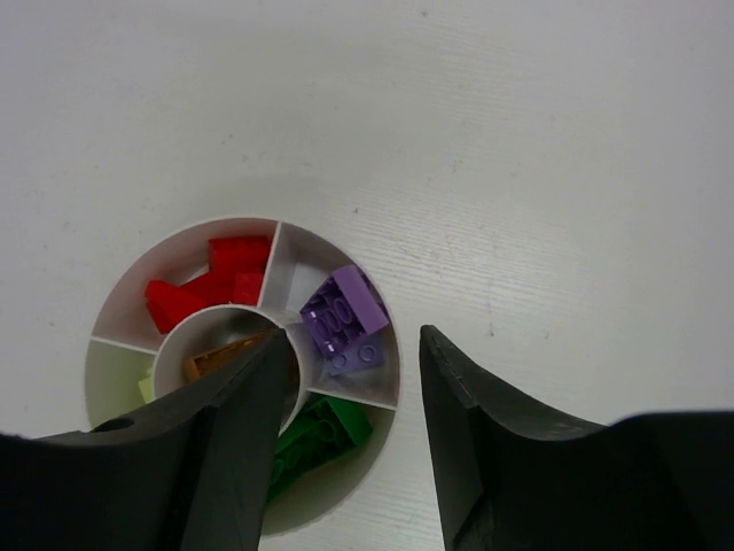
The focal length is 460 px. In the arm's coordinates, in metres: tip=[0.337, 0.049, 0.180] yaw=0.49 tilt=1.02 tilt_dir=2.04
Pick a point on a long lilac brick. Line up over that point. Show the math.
Long lilac brick: pixel (342, 312)
Going straight down, the gripper lands at: (356, 340)
Offset right in the image ~ -0.006 m
Offset up in the image ~ 0.012 m
Image right, in the arm's axes = (cos(yaw), sin(yaw)) = (cos(0.49), sin(0.49)) = (0.882, 0.471)
Image up, in the arm's axes = (-sin(yaw), cos(yaw)) = (-0.471, 0.882)
Move = offset right * image right + offset up * image up = -0.006 * (0.882, 0.471) + 0.012 * (-0.471, 0.882) = (-0.011, 0.008) m
New position = tip + move = (0.337, 0.049) + (-0.011, 0.008) = (0.326, 0.057) m
Length of the move = sqrt((-0.011)**2 + 0.008**2) = 0.014 m
Lined up already (within 0.02 m)? 0.014 < 0.02, so yes
